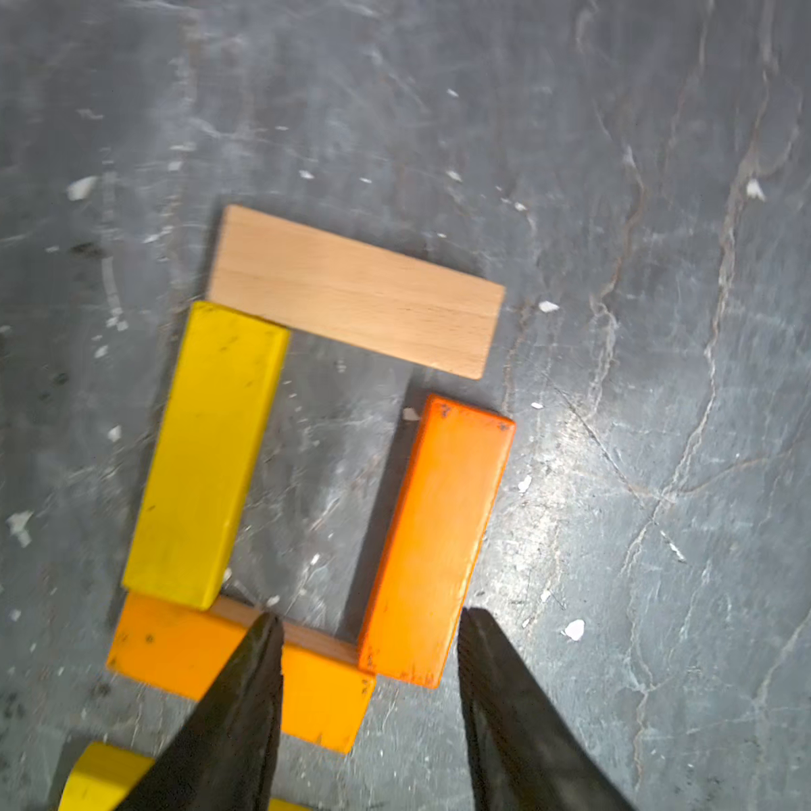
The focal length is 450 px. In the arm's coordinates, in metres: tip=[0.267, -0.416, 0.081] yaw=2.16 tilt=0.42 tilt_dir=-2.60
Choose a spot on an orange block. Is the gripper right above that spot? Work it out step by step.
Orange block: at (433, 541)
Going straight down, the gripper lands at: (367, 529)
Gap right in the picture ~ 0.021 m
Gap up in the picture ~ 0.001 m
Picture right, in the arm's axes = (cos(yaw), sin(yaw)) = (cos(2.16), sin(2.16)) = (-0.556, 0.831)
Picture up, in the arm's axes = (-sin(yaw), cos(yaw)) = (-0.831, -0.556)
Move = gap right * picture right + gap up * picture up = 0.021 * (-0.556, 0.831) + 0.001 * (-0.831, -0.556) = (-0.013, 0.017) m
Goal = tip + move = (0.267, -0.416) + (-0.013, 0.017) = (0.254, -0.399) m
Distance to move = sqrt((-0.013)**2 + 0.017**2) = 0.021 m
Lined up (within 0.02 m)? 0.021 >= 0.02, so no
